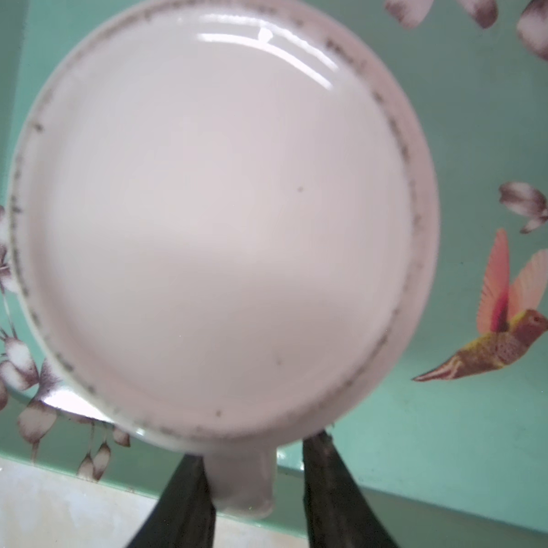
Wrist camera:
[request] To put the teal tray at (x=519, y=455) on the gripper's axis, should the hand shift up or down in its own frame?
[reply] down
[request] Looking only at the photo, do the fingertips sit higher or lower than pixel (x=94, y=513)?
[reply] higher
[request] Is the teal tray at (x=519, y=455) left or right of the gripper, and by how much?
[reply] right: 11.3 cm
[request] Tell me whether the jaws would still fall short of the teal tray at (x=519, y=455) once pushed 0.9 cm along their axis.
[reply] yep
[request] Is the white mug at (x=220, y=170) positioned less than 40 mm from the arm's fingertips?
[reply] nope
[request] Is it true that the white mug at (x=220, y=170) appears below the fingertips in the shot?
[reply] nope
